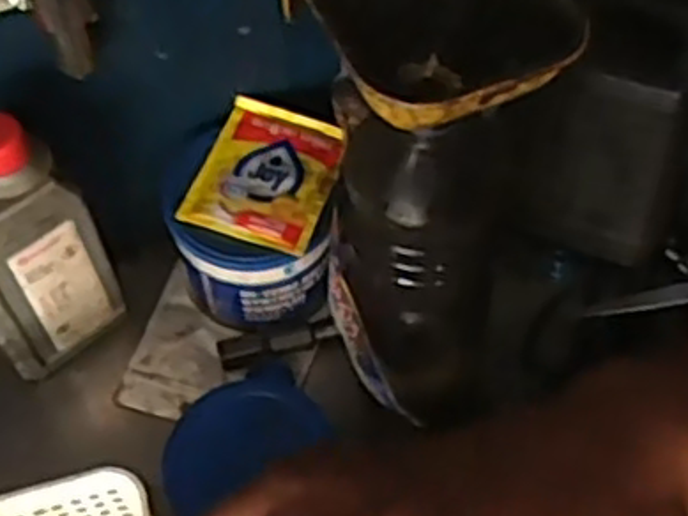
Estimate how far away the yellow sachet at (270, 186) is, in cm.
60.7
